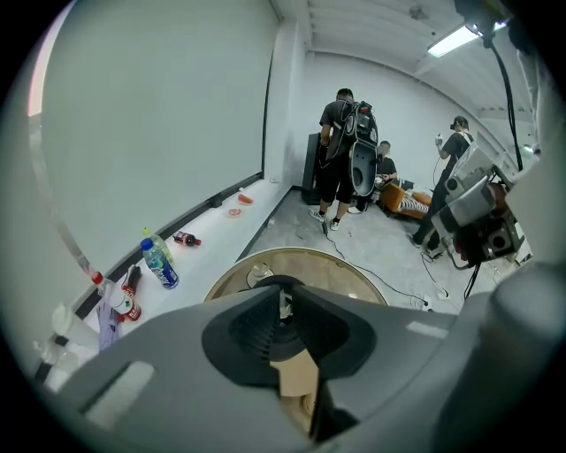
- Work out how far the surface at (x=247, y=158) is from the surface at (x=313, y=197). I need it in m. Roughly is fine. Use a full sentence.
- The straight-line distance between the surface at (x=247, y=158) and the surface at (x=313, y=197) is 1.3 m.
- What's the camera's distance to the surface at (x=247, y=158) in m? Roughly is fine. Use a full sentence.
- The camera sees the surface at (x=247, y=158) at a depth of 1.2 m.
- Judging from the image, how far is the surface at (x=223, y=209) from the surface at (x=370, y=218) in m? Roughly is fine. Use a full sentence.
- distance from the surface at (x=223, y=209) to the surface at (x=370, y=218) is roughly 2.1 m
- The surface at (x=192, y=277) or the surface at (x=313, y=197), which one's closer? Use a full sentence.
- Of the surface at (x=192, y=277) and the surface at (x=313, y=197), the one nearer the lens is the surface at (x=192, y=277).
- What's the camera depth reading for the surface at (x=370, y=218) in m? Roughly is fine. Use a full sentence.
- The camera sees the surface at (x=370, y=218) at a depth of 2.0 m.
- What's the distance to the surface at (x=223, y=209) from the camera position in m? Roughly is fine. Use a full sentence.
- The distance from the camera to the surface at (x=223, y=209) comes out to 0.9 m.
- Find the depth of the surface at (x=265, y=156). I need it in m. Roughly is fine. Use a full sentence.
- Measured from the camera, the surface at (x=265, y=156) is 1.6 m away.
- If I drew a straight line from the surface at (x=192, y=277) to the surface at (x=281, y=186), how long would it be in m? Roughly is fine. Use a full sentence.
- Measured in 3D, the distance from the surface at (x=192, y=277) to the surface at (x=281, y=186) is 1.6 m.
